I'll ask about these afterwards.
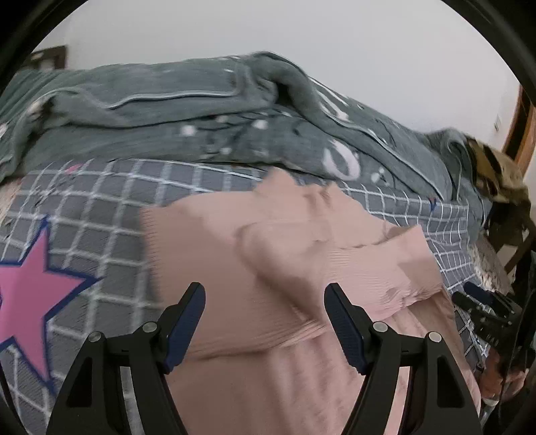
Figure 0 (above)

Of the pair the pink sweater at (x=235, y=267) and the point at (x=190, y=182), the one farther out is the point at (x=190, y=182).
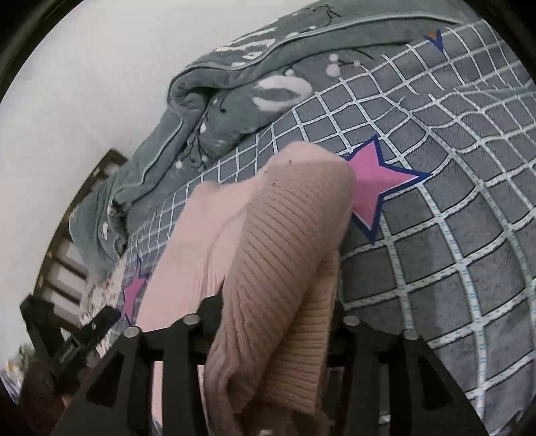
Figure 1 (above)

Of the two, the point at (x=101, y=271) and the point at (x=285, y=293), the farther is the point at (x=101, y=271).
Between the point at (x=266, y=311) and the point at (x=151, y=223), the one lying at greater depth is the point at (x=151, y=223).
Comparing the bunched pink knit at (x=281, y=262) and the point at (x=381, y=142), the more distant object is the point at (x=381, y=142).
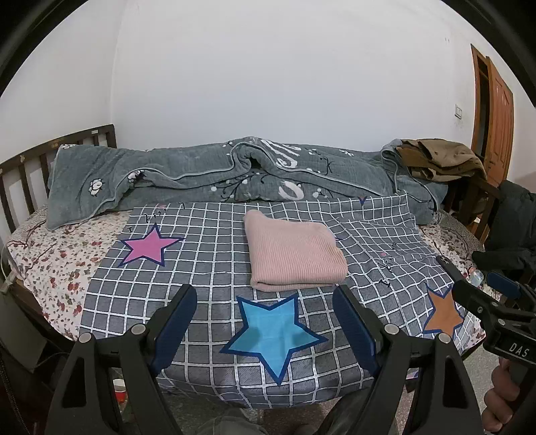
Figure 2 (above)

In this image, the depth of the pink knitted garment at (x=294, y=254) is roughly 0.397 m.
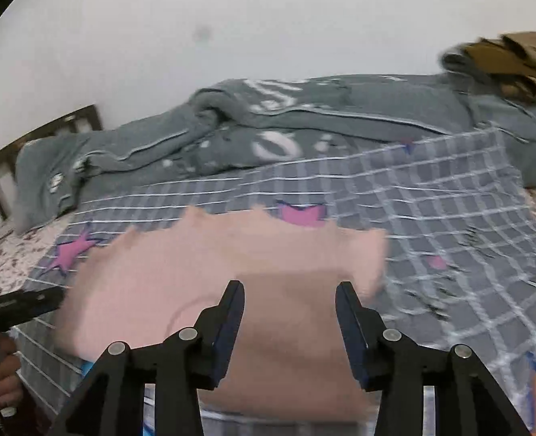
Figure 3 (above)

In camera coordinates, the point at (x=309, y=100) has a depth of 0.511 m.
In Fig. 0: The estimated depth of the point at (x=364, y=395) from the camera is 0.041 m.
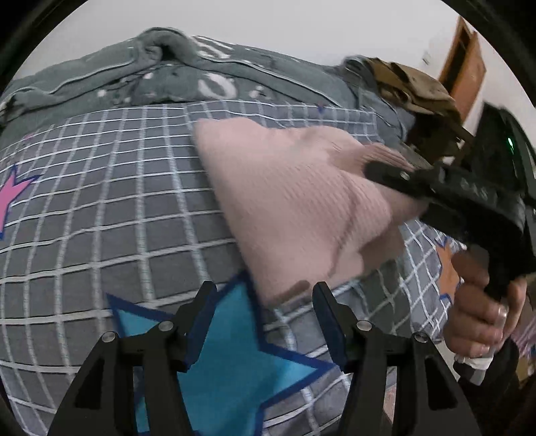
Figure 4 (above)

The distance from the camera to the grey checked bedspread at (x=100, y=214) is 0.149 m.
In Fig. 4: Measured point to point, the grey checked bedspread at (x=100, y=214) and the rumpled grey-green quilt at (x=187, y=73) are 0.375 m apart.
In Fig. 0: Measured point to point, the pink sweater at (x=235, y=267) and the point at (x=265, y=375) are 0.092 m apart.
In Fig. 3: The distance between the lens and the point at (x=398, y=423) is 0.037 m.
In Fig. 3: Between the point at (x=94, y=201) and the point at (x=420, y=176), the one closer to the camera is the point at (x=420, y=176).
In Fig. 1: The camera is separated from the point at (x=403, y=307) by 0.098 m.
